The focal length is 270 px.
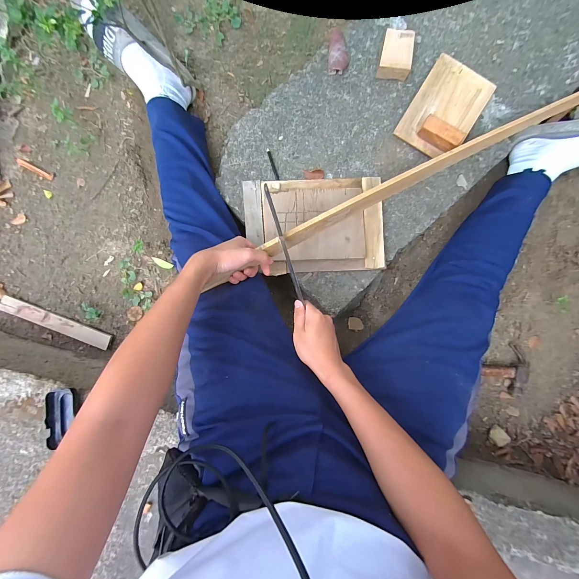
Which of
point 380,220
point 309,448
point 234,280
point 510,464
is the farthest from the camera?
point 510,464

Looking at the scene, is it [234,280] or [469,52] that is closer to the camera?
[234,280]

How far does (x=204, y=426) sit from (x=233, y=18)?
3.217ft

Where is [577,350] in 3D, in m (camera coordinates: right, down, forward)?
(0.765, 0.162, 0.720)

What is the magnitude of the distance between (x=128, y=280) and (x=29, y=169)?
401mm

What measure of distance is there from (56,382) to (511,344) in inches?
41.80

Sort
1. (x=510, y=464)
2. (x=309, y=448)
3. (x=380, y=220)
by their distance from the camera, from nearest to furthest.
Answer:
(x=309, y=448) → (x=380, y=220) → (x=510, y=464)

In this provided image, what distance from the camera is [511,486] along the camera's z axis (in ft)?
1.964

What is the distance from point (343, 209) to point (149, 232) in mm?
510

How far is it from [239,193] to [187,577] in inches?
24.57

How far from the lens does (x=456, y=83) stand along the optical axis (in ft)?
2.077

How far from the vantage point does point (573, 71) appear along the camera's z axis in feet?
2.171

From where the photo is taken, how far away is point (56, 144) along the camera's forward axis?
0.722 m

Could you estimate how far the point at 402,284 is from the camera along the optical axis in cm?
72.2

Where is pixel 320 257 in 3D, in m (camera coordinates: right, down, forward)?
(0.069, -0.071, 0.594)

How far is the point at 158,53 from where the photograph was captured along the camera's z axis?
0.631 metres

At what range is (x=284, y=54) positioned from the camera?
743mm

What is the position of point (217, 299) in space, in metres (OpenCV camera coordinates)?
(-0.129, 0.018, 0.486)

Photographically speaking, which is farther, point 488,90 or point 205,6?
point 205,6

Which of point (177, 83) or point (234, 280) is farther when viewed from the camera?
point (177, 83)

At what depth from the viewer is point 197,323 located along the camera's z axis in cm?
46.5

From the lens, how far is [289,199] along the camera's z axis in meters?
0.601

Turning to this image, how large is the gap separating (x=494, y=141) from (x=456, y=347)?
483 mm
